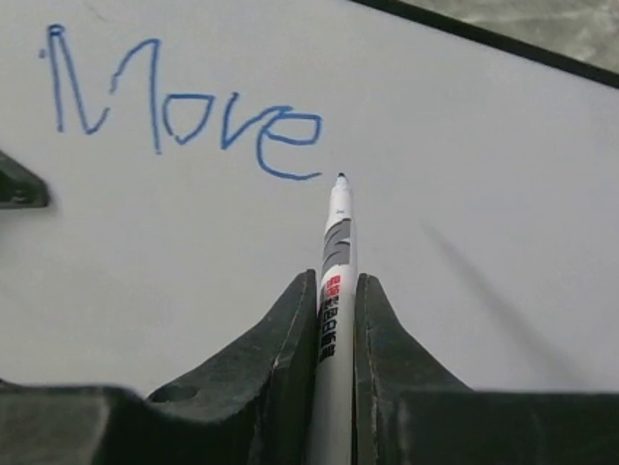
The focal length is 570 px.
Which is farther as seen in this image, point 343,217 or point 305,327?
point 343,217

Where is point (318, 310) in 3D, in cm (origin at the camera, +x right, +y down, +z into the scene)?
(0.2, 1.9, 13.8)

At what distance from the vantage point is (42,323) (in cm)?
35.6

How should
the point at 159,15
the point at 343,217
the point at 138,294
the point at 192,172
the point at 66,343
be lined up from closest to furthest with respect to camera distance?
the point at 343,217, the point at 159,15, the point at 192,172, the point at 138,294, the point at 66,343

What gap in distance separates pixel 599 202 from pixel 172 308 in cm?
22.7

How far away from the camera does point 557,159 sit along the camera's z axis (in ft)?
0.779

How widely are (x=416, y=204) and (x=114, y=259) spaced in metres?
0.169

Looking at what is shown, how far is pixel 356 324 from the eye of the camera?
117 mm

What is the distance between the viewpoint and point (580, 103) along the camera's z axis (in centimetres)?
22.6

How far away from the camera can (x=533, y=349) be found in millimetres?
279

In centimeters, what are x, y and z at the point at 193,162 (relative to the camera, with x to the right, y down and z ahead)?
(-5.6, -3.5, 28.5)

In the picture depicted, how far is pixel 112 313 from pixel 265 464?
29.2 centimetres

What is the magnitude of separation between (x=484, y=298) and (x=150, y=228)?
0.576ft

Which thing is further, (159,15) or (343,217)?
(159,15)

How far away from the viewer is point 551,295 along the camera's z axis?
264 mm

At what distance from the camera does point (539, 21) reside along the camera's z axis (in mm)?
511

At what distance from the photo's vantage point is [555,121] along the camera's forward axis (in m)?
0.232
